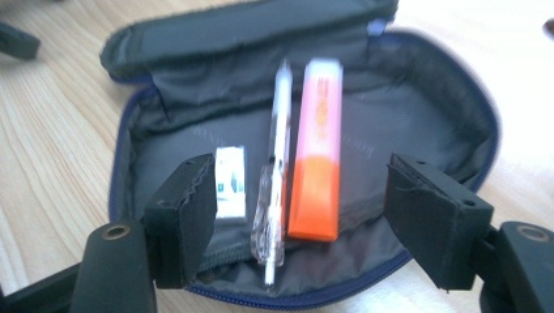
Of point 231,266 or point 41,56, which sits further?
point 41,56

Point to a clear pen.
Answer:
(275,176)

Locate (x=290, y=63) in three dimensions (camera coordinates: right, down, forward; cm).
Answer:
(1.0, -6.7, 20.3)

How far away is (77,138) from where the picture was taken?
0.633ft

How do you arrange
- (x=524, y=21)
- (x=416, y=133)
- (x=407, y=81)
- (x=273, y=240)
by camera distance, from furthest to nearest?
(x=524, y=21) > (x=407, y=81) > (x=416, y=133) > (x=273, y=240)

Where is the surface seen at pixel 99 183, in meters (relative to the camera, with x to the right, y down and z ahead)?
(-0.109, 0.017, 0.174)

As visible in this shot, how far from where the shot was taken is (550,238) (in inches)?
2.39

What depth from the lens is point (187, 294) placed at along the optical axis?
0.14 m

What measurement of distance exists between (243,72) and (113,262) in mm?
163

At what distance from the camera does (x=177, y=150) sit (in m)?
0.18

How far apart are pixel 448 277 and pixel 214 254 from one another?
0.10 meters

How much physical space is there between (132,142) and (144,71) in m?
0.05

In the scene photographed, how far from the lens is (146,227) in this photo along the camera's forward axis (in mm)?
68

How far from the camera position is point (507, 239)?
6.1cm

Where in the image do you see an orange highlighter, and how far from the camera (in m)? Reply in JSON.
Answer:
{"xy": [316, 149], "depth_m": 0.154}

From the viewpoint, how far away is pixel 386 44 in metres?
0.20

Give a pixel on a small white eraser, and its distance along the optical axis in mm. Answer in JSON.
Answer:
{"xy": [231, 180], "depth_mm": 158}

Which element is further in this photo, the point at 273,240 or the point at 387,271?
the point at 273,240

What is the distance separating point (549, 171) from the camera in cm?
17.8

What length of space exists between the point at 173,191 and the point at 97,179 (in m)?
0.13
